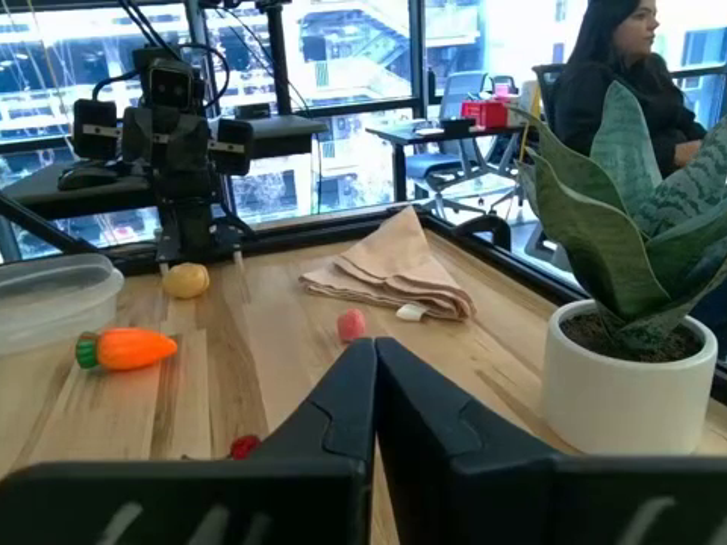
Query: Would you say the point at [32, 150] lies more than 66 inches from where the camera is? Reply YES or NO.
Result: YES
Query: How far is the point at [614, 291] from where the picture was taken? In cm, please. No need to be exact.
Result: around 29 centimeters
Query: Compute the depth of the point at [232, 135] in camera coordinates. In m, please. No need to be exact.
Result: around 0.56 meters
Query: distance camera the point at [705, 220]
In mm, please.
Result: around 238 millimeters
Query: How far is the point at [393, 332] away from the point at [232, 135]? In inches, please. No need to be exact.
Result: around 11 inches
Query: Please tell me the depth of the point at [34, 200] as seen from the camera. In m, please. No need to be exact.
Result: around 1.04 meters
